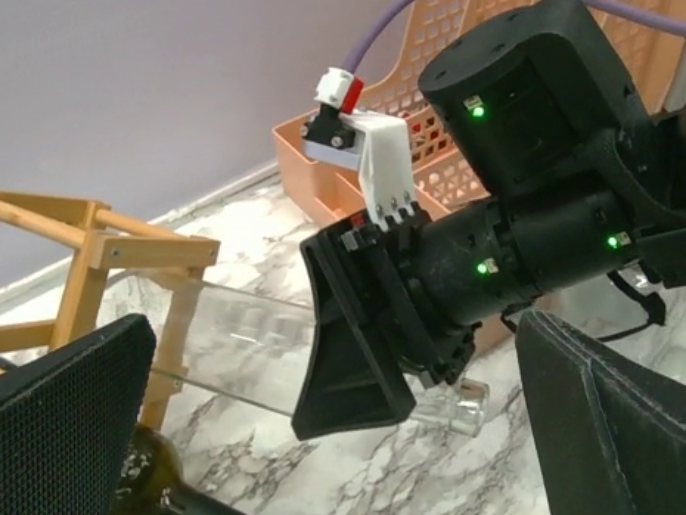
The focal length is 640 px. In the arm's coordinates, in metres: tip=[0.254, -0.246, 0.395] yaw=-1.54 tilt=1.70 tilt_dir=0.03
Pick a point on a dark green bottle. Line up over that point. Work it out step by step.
Dark green bottle: pixel (177, 505)
Where the gripper would land: below the image
Error right in the image ≈ -0.125 m
Error up in the image ≈ 0.096 m
Image right, in the arm's axes = (cos(yaw), sin(yaw)) = (cos(-1.54), sin(-1.54)) = (0.031, -1.000)
Image up, in the arm's axes = (-sin(yaw), cos(yaw)) = (1.000, 0.031)
Move = error right × image right + error up × image up = -0.125 × (0.031, -1.000) + 0.096 × (1.000, 0.031) = (0.092, 0.128) m
New position = tip + move = (0.254, -0.246) + (0.092, 0.128) = (0.346, -0.118) m
Length of the move = √(0.092² + 0.128²) = 0.158 m
Lined up to begin with (within 0.02 m)? 0.158 ≥ 0.02, so no
